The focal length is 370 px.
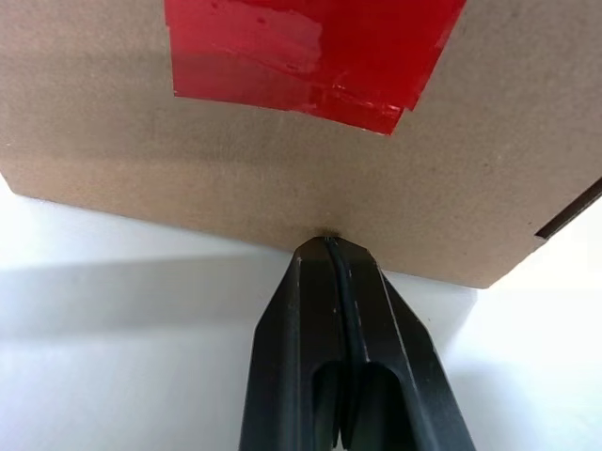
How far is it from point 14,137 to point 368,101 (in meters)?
0.08

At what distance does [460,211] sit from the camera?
0.08 metres

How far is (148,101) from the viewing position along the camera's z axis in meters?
0.07

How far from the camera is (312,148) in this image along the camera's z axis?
7.3 cm

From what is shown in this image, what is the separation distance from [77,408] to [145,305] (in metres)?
0.03

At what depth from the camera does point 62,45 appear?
0.07 m

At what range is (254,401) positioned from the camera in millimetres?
54

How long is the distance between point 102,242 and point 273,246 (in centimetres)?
4.8

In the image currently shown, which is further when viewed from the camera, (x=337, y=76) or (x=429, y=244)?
(x=429, y=244)

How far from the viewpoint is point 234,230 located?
10.0 cm

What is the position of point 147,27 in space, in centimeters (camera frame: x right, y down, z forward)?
(-2.5, -3.3, 6.0)

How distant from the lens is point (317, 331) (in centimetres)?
6.1

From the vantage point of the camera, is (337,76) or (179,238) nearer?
(337,76)

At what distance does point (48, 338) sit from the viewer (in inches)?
3.50

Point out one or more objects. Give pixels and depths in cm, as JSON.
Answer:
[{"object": "red tape", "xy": [309, 52], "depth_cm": 5.9}]

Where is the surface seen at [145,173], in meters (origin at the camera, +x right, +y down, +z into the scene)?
(-0.036, -0.012, 0.087)

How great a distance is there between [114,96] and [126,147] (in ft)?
0.04
